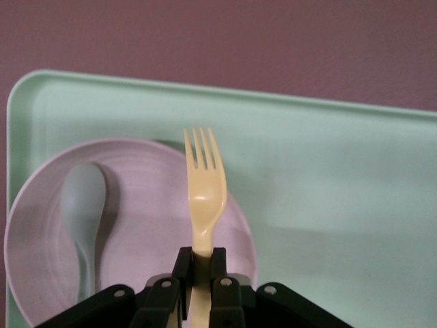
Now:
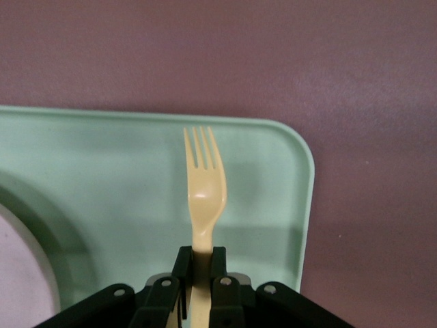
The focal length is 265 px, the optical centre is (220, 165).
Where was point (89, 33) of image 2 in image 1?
[308, 28]
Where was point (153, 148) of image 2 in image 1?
[355, 135]
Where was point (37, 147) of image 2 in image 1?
[243, 127]
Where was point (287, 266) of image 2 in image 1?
out of view
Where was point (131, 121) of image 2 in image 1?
[337, 110]
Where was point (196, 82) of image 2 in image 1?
[402, 78]
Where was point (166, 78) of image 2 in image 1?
[374, 73]
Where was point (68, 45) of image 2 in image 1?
[287, 38]
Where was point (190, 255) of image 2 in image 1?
on the gripper
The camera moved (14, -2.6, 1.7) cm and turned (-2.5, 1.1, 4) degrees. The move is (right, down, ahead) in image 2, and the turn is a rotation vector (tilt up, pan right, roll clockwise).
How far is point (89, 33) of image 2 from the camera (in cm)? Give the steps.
In image 1: (308, 28)
Lens distortion: small
With the camera's turn undone = (308, 28) rotated by (2.5, -1.1, -4) degrees = (294, 8)
Parallax in x = 294 - 89 = 205 px
Pixels from centre = 294 - 220 = 74 px
Depth = (focal length * move right - pixels from centre * move ahead) / parallax = (265 * 14 - 74 * 1.7) / 205 = (3710 - 125.8) / 205 = 3584.2 / 205 = 17.5 cm
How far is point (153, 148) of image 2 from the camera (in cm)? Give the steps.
In image 1: (355, 135)
Lens distortion: small
With the camera's turn undone = (355, 135) rotated by (2.5, -1.1, -4) degrees = (347, 114)
Parallax in x = 347 - 153 = 194 px
Pixels from centre = 347 - 220 = 127 px
Depth = (focal length * move right - pixels from centre * move ahead) / parallax = (265 * 14 - 127 * 1.7) / 194 = (3710 - 215.9) / 194 = 3494.1 / 194 = 18.0 cm
